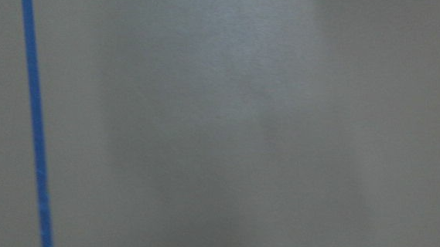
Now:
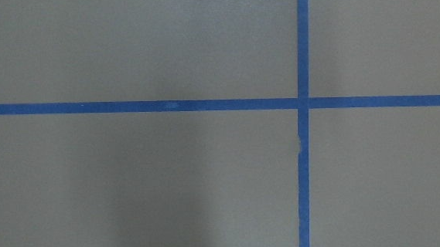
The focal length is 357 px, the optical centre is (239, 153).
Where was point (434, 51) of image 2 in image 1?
out of view
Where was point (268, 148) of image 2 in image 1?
out of view
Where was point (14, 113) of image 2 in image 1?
out of view
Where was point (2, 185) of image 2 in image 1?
out of view
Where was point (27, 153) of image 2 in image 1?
out of view
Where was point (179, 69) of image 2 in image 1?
[404, 243]
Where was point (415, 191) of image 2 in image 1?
out of view
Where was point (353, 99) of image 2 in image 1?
out of view
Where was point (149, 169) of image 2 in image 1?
out of view
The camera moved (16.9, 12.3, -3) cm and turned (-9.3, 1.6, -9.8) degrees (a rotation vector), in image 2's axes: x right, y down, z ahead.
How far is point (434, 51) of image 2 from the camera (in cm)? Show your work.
Match in image 1: out of view, so can't triangulate
Estimated depth ≈ 32.7 cm
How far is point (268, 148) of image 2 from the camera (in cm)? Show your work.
Match in image 1: out of view, so can't triangulate
Estimated depth ≈ 33.3 cm
